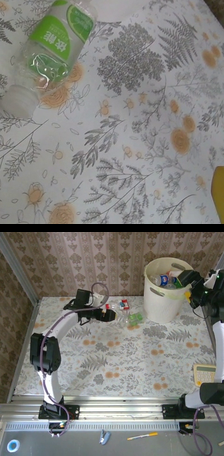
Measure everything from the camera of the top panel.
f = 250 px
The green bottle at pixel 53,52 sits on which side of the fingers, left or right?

Pretty sure it's left.

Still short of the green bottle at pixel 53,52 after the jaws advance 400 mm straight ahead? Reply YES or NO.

NO.

